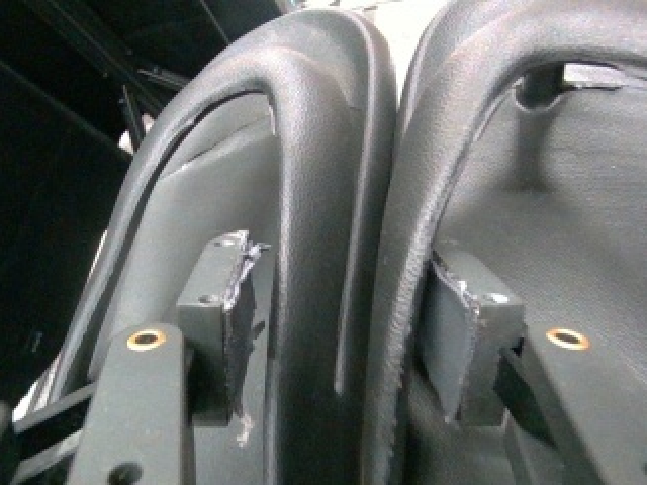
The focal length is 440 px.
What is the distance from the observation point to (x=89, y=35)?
1144mm

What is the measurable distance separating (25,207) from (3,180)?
0.287 feet

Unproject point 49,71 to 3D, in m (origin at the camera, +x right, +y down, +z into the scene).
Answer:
(-0.760, -0.474, 1.162)

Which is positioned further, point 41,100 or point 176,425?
point 41,100

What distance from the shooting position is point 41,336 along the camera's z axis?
1201 mm

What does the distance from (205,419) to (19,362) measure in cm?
138.9

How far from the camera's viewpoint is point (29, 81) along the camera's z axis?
1104 mm

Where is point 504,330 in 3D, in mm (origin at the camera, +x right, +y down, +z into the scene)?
(30, 14, 74)

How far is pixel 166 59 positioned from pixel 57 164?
17.37 inches

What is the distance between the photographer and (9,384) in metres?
1.142

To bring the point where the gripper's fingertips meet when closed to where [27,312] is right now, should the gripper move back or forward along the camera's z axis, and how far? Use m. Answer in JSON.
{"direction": "forward", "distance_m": 1.047}

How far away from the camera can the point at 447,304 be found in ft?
0.268

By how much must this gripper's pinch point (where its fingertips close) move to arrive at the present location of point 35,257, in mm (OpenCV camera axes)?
(-800, 36, 1049)

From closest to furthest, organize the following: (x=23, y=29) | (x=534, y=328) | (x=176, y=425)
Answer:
1. (x=176, y=425)
2. (x=534, y=328)
3. (x=23, y=29)

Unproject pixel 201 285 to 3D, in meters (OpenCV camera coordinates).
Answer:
(-0.022, 0.008, 0.078)

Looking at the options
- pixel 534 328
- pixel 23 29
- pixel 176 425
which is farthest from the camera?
pixel 23 29

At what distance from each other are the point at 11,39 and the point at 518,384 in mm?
1383

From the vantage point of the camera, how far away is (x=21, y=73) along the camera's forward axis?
111.6 centimetres

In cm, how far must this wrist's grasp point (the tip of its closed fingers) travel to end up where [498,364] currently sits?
4.8

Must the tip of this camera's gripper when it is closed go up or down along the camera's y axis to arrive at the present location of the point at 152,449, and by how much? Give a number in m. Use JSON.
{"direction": "down", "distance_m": 0.018}

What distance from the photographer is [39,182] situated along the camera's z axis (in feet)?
3.775

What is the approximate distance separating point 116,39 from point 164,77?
0.168 m

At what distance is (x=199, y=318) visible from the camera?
72 mm

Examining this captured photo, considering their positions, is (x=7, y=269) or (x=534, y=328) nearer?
(x=534, y=328)

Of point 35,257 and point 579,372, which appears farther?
point 35,257

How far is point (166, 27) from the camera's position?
1146mm
